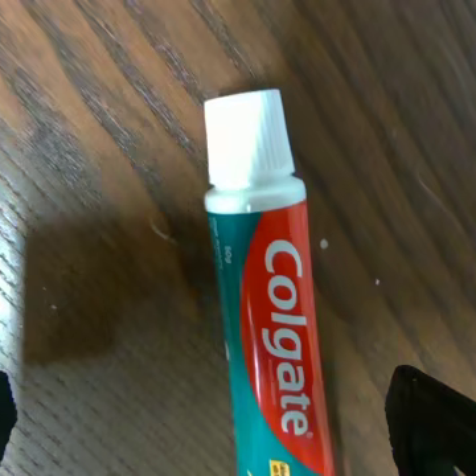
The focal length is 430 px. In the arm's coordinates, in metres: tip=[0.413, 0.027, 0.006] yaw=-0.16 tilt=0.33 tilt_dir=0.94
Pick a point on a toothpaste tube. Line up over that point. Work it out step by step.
Toothpaste tube: pixel (255, 200)
Going straight down, the gripper lands at: (175, 353)
Gap right in the picture ≈ 0.014 m
Gap up in the picture ≈ 0.042 m
Picture right, in the arm's axes = (cos(yaw), sin(yaw)) = (cos(-0.16), sin(-0.16)) = (0.987, -0.159)
Picture up, in the arm's axes = (-sin(yaw), cos(yaw)) = (0.159, 0.987)
Move = gap right × picture right + gap up × picture up = 0.014 × (0.987, -0.159) + 0.042 × (0.159, 0.987) = (0.020, 0.039) m
Target = tip + move = (0.413, 0.027) + (0.020, 0.039) = (0.433, 0.066) m
Distance to move = √(0.020² + 0.039²) = 0.044 m
Already lined up (within 0.02 m)? 0.044 ≥ 0.02, so no
